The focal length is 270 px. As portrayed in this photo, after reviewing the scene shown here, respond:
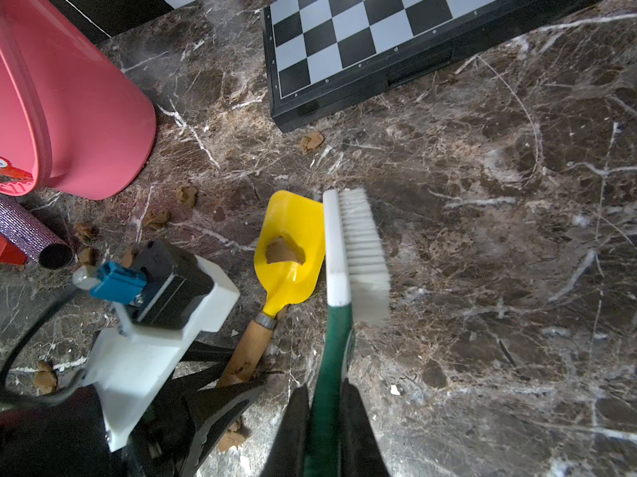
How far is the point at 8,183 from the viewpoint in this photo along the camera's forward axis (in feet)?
0.973

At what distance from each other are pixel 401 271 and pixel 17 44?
0.362 metres

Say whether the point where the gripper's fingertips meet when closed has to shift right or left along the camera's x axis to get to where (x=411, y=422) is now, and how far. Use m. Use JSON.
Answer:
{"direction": "right", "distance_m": 0.065}

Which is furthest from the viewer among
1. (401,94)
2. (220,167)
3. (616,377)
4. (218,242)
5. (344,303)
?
(220,167)

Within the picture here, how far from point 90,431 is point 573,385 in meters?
0.275

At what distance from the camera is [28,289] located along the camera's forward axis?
0.388 m

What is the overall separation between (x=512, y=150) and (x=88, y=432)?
0.318 metres

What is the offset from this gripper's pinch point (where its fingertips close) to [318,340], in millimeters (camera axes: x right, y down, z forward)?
(-2, 27, 130)

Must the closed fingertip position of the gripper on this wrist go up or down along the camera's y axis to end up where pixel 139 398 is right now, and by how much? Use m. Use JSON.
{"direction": "down", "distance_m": 0.021}

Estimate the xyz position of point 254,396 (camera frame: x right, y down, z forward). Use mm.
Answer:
(-52, 121, 216)

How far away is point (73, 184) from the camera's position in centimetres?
32.2

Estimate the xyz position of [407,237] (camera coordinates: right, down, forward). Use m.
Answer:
(0.073, 0.000, 0.220)

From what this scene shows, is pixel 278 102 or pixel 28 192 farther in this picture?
pixel 28 192

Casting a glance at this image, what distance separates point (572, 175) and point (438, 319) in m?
0.136

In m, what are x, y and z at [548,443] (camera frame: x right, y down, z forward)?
(0.142, 0.118, 0.159)

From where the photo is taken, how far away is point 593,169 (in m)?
0.187

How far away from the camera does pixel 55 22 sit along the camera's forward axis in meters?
0.263

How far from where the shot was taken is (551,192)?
19.3cm

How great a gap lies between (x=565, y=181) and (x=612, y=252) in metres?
0.053

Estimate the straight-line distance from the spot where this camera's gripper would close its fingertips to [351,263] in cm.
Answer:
5.2

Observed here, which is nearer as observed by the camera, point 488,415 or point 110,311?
point 488,415

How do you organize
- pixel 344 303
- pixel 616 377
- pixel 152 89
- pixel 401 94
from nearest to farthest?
1. pixel 344 303
2. pixel 616 377
3. pixel 401 94
4. pixel 152 89

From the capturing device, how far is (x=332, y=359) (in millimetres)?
93

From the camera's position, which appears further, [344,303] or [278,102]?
[278,102]

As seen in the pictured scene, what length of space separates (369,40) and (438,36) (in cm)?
5.9

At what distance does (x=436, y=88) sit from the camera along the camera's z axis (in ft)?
0.801

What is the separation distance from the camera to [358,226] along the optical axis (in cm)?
14.2
